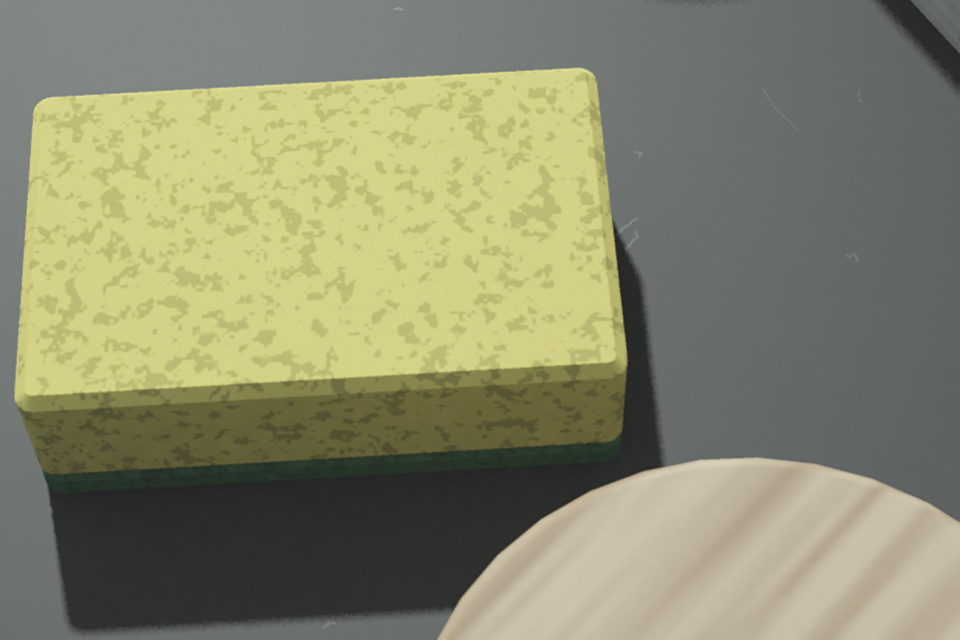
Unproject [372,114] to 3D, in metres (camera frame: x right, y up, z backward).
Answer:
(-0.020, 0.037, -0.400)

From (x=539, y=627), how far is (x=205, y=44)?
225mm

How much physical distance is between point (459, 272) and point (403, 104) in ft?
0.13

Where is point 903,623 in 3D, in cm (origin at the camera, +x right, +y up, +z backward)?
(4.9, -3.5, -25.5)

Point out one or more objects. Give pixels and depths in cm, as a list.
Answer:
- sponge (320,282): 38.0 cm

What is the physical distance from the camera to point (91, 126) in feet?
1.31

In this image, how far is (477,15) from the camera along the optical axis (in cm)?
45.3

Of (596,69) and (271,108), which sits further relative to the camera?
(596,69)

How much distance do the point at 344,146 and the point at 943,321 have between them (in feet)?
0.38

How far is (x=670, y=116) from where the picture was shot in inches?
17.26

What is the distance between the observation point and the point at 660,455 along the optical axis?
0.40 metres

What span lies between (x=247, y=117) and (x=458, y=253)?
0.161 ft

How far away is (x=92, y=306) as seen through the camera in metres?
0.38

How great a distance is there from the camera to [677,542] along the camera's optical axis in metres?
0.26

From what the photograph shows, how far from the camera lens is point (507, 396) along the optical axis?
0.37 m

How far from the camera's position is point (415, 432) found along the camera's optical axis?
382 millimetres

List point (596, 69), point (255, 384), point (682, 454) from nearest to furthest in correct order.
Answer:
point (255, 384) → point (682, 454) → point (596, 69)
